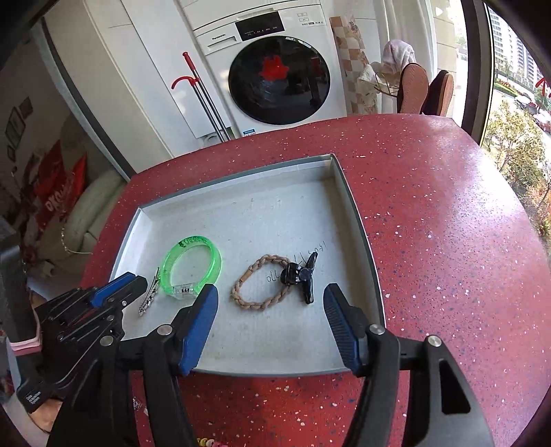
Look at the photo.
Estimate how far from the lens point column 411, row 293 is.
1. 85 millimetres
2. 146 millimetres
2. 146 millimetres
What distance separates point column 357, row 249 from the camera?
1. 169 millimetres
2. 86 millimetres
1. 169 millimetres
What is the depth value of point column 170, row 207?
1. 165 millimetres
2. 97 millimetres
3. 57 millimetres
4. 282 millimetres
4. 282 millimetres
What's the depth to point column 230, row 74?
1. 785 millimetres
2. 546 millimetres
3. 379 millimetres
1. 785 millimetres
